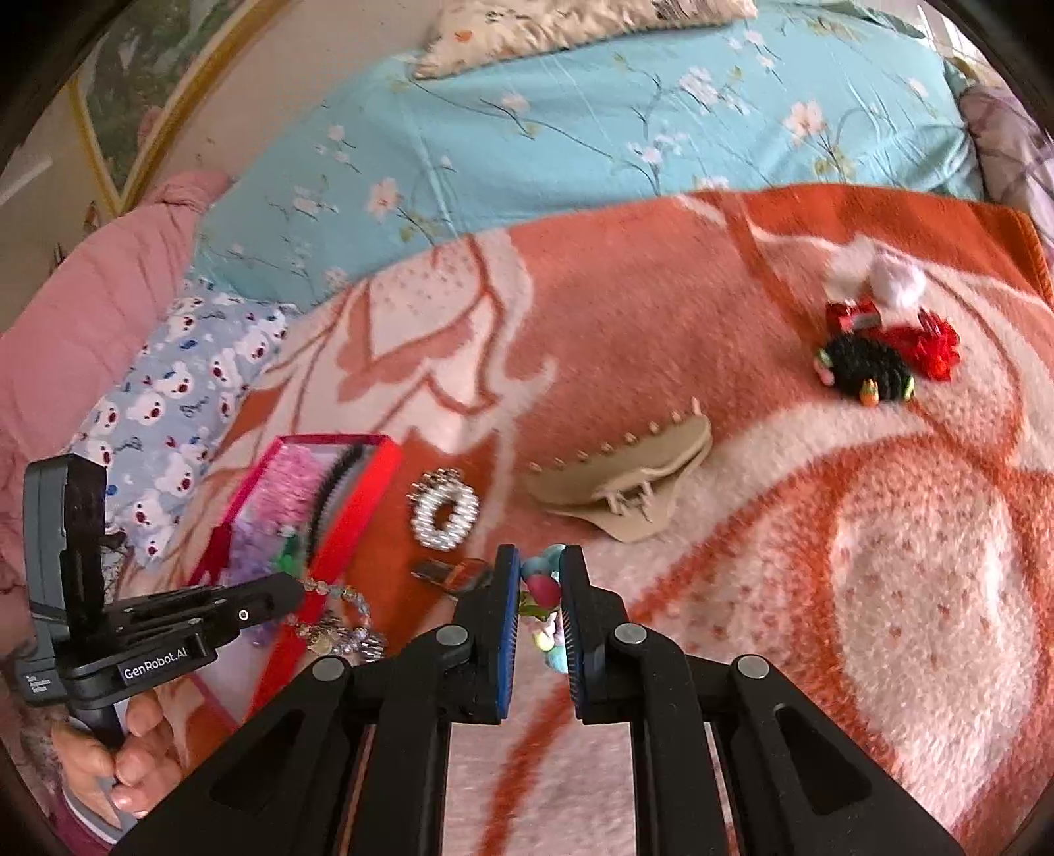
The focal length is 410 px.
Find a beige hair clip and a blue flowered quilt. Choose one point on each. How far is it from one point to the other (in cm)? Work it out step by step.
Beige hair clip: at (624, 488), depth ~ 20.4 cm
Blue flowered quilt: at (400, 164), depth ~ 43.0 cm
Difference in the image plane ~ 46.9 cm
Depth difference = 43.0 - 20.4 = 22.6 cm
Straight-line distance = sqrt(difference in the image plane**2 + depth difference**2) = sqrt(46.9**2 + 22.6**2) = 52.1 cm
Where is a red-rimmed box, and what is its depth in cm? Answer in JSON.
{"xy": [247, 675], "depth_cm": 23.9}
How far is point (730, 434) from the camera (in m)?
0.22
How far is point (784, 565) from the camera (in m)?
0.16
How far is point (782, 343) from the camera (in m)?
0.25
